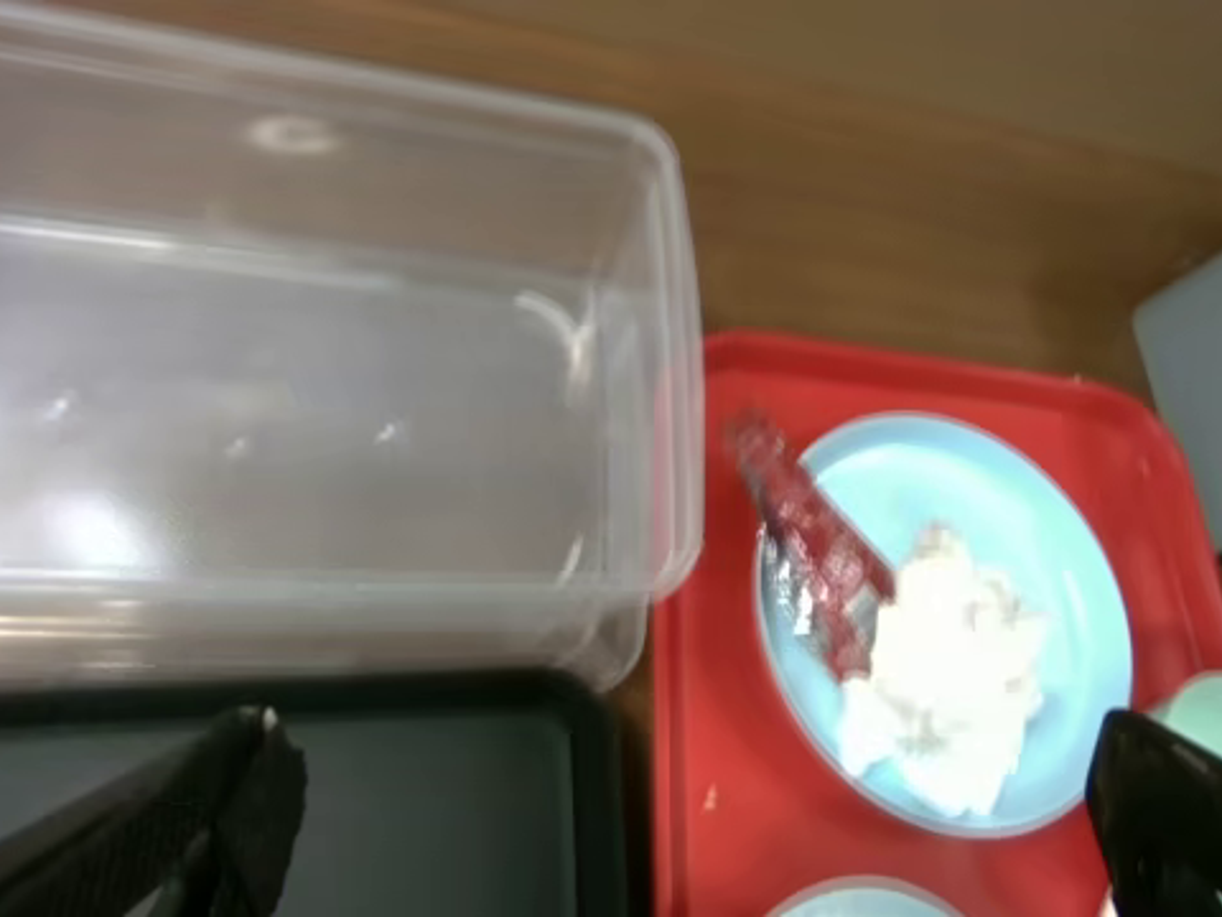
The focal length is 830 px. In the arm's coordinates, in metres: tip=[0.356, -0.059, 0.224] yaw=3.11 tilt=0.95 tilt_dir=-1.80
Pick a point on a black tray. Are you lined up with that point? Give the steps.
Black tray: pixel (467, 765)
Going straight down, the gripper lands at: (512, 837)
Offset right in the picture ~ -0.019 m
Offset up in the picture ~ 0.023 m
Picture right, in the arm's axes = (cos(yaw), sin(yaw)) = (cos(3.11), sin(3.11)) = (-1.000, 0.032)
Picture up, in the arm's axes = (-sin(yaw), cos(yaw)) = (-0.032, -1.000)
Move = offset right * picture right + offset up * picture up = -0.019 * (-1.000, 0.032) + 0.023 * (-0.032, -1.000) = (0.018, -0.024) m
Goal = tip + move = (0.356, -0.059) + (0.018, -0.024) = (0.374, -0.083) m
Length of the move = sqrt(0.018**2 + (-0.024)**2) = 0.030 m
Lined up (within 0.02 m)? 0.030 >= 0.02, so no
